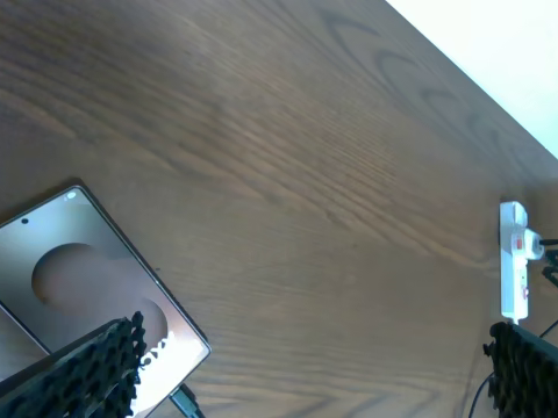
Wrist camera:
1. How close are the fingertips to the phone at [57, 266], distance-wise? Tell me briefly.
Roughly 9.1 inches.
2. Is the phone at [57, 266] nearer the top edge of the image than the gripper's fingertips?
Yes.
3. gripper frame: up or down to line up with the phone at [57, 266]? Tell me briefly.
It's down.
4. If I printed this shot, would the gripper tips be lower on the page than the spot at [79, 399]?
No.
